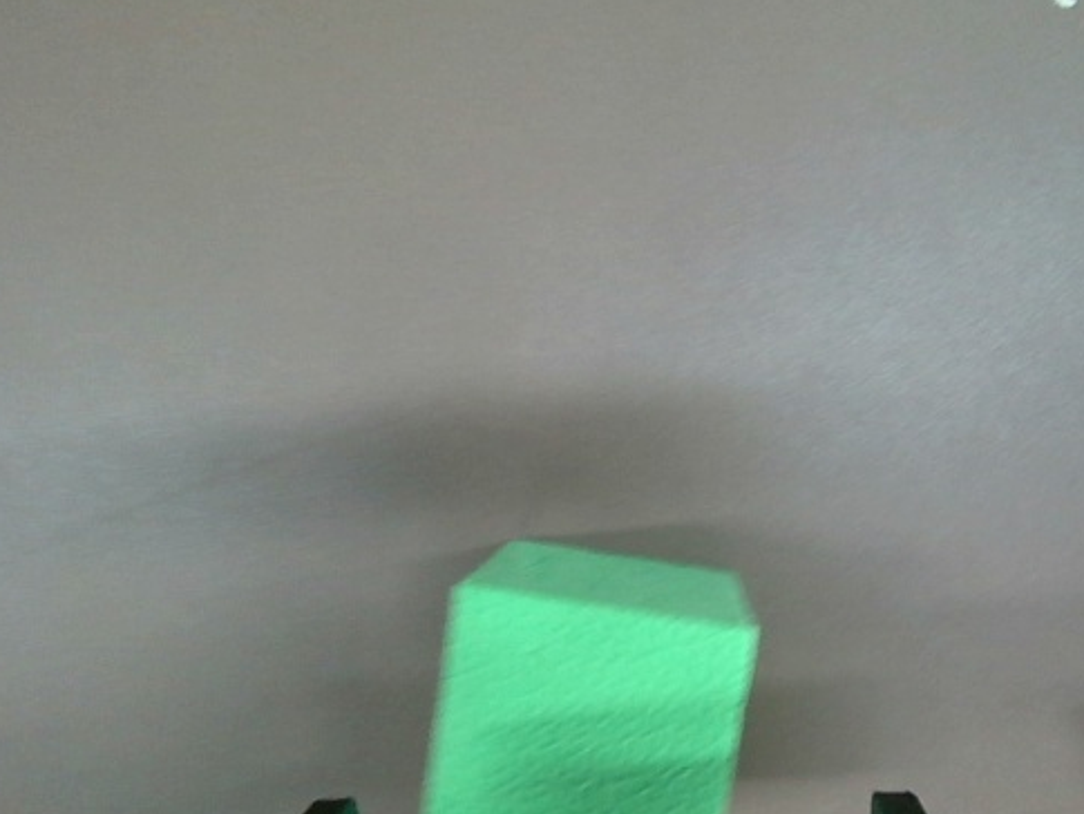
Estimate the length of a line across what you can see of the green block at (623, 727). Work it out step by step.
True size: about 6.0 cm
Edges: (442, 699), (736, 745)
Apparent size = sqrt((736 - 442)^2 + (745 - 699)^2) = 298 px
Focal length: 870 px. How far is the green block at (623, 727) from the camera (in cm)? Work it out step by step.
Distance = focal length * true size / apparent size = 870 * 6.0 / 298 = 17.5 cm
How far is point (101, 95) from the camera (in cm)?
21.9
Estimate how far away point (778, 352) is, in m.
0.222
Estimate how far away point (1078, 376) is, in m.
0.221
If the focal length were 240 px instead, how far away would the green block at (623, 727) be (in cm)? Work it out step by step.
Distance = focal length * true size / apparent size = 240 * 6.0 / 298 = 4.8 cm
